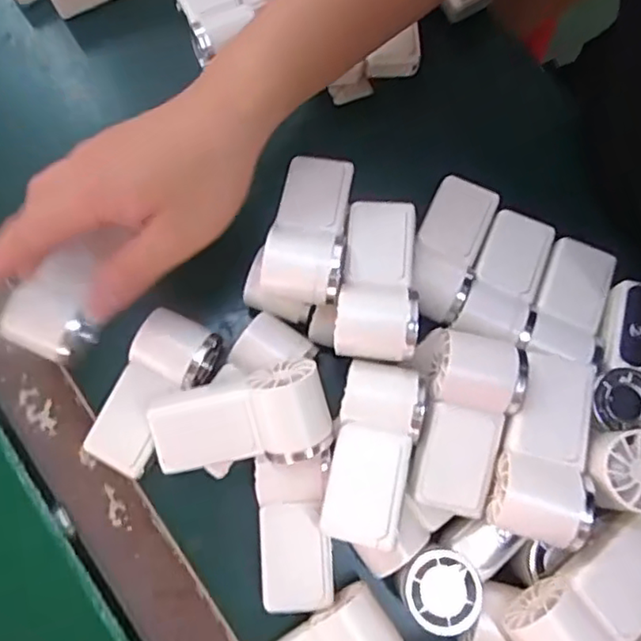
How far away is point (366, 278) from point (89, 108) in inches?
10.28

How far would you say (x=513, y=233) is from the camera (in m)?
0.398

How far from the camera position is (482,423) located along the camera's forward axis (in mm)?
332

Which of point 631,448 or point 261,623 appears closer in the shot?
point 631,448

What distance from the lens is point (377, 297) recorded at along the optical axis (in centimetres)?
33.2

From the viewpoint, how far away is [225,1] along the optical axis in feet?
1.338

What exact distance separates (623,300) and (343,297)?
0.175 metres

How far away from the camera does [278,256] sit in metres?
0.333

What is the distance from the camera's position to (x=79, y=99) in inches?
17.58

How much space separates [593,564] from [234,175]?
264mm

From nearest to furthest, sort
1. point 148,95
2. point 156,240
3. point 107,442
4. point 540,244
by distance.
point 156,240, point 107,442, point 540,244, point 148,95

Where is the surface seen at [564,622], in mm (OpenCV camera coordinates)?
(114, 140, 300)

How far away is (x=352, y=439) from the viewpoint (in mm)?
332

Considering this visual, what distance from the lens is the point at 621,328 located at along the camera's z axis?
1.216ft

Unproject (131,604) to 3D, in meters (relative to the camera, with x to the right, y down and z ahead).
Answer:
(-0.109, 0.164, 0.367)

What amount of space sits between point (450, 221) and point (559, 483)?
0.167m

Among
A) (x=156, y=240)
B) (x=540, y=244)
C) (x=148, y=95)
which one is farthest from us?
(x=148, y=95)

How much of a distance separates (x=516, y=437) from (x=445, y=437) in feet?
0.118

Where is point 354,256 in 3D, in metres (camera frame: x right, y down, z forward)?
(0.019, -0.037, 0.348)

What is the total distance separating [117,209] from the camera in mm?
310

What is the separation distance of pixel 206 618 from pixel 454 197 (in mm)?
296

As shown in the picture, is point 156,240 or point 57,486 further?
point 57,486

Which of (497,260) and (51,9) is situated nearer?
(497,260)
